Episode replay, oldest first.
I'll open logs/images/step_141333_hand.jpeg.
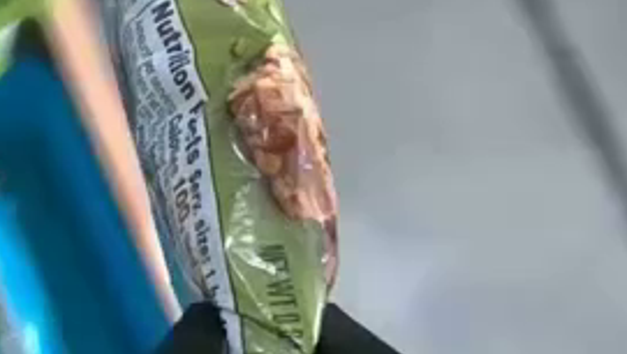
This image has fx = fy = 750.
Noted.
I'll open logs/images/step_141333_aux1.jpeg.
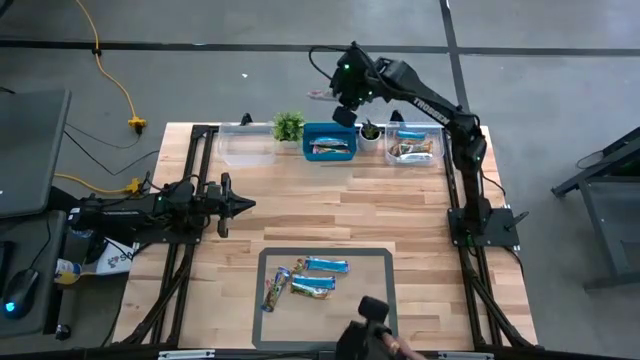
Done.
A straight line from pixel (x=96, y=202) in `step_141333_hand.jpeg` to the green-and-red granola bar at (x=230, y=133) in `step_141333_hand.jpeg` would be 24.7 centimetres long.
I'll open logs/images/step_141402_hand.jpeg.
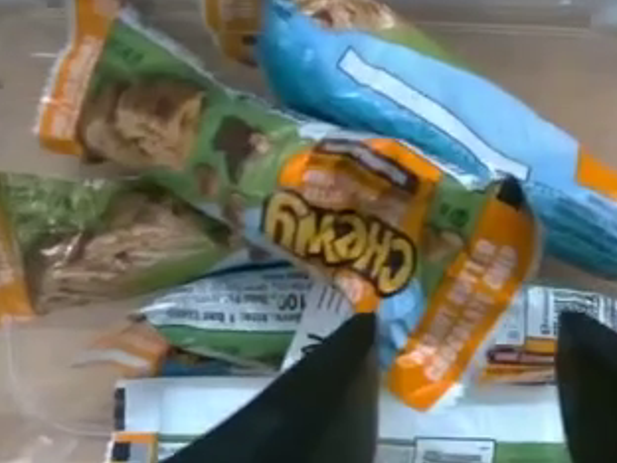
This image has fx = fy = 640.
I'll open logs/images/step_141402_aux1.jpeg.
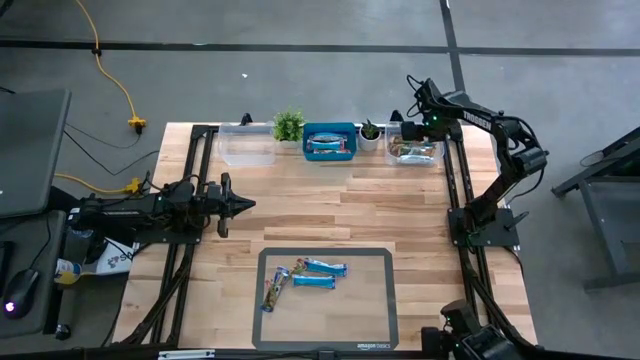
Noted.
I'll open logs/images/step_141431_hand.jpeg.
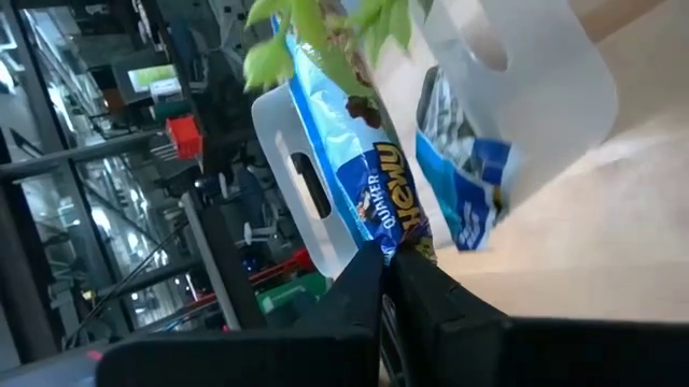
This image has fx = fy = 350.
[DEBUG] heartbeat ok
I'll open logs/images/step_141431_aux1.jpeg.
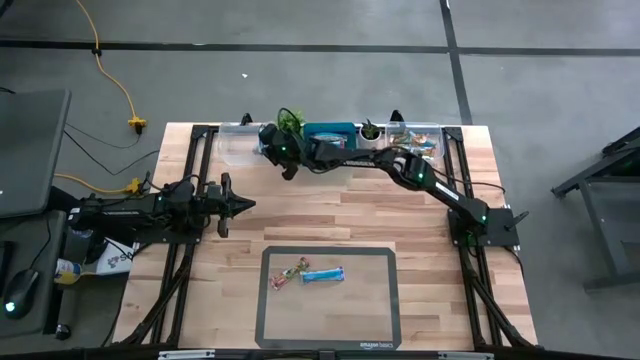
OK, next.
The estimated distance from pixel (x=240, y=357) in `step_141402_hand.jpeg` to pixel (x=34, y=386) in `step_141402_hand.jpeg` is 7.5 centimetres.
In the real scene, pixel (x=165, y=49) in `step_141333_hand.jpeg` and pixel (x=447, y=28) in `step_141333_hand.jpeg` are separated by 160.0 centimetres, point to point.
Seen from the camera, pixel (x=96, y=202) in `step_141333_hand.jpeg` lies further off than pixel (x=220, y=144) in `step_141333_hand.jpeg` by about 23.1 centimetres.
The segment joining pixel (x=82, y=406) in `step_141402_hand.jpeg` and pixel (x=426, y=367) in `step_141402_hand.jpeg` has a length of 11.6 centimetres.
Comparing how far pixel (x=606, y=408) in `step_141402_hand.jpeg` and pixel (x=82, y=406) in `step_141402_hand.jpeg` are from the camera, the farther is pixel (x=82, y=406) in `step_141402_hand.jpeg`.
